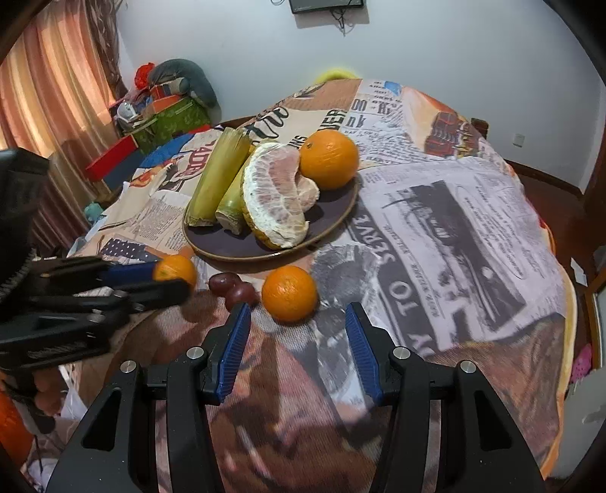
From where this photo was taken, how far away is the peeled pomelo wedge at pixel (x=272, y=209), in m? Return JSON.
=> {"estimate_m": 0.185}
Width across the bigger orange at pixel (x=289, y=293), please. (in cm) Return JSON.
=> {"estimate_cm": 3.7}
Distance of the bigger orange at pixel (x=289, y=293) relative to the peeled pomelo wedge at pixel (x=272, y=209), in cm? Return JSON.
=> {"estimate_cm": 7.4}
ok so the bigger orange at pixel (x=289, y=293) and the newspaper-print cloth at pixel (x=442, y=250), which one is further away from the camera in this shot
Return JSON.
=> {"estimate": "newspaper-print cloth"}
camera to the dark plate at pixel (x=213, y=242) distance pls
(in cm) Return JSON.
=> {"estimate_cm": 21.9}
